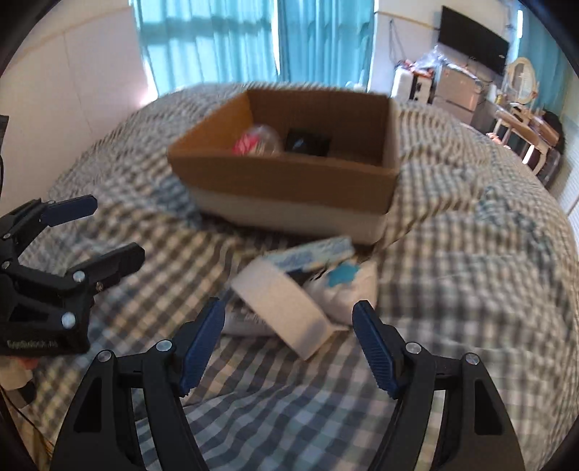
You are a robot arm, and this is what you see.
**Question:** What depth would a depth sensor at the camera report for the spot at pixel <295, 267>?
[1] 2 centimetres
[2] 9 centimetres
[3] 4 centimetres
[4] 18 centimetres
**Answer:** 4

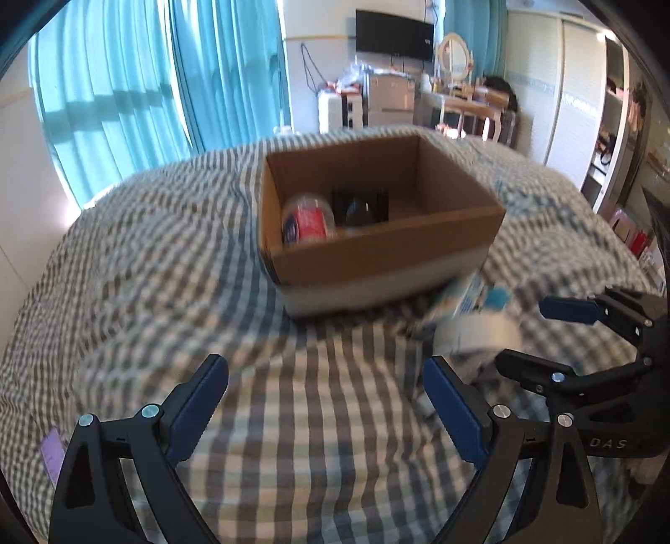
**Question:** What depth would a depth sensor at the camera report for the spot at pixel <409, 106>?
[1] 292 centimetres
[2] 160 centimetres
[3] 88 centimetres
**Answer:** 2

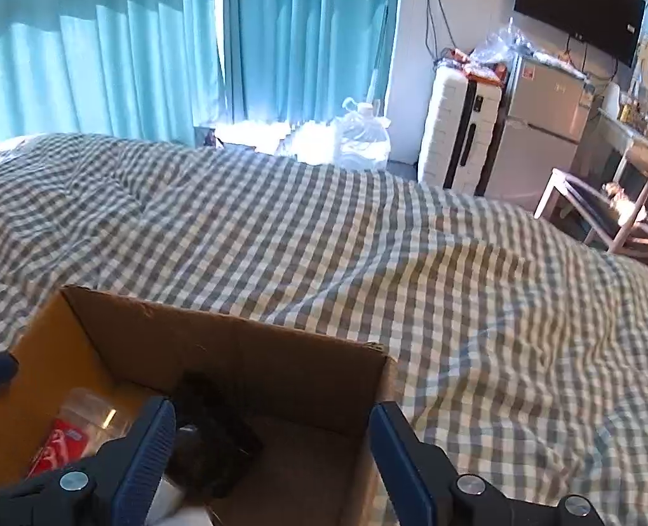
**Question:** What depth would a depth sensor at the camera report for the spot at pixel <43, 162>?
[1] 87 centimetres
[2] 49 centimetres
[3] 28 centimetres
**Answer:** 2

